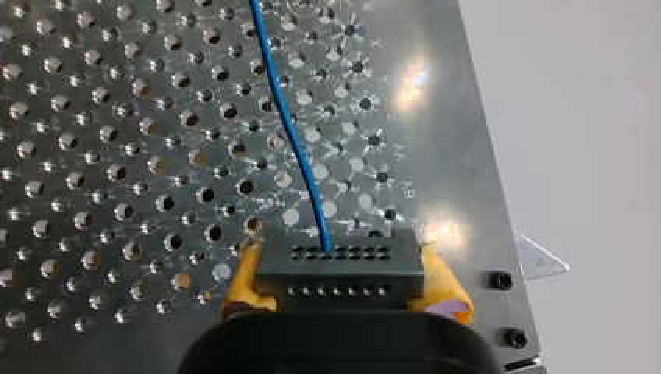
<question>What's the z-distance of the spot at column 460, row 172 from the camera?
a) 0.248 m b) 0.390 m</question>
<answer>a</answer>
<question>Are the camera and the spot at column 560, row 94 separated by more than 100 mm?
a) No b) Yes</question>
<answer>b</answer>
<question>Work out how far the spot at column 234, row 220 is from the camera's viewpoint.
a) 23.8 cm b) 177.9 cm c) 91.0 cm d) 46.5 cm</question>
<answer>a</answer>
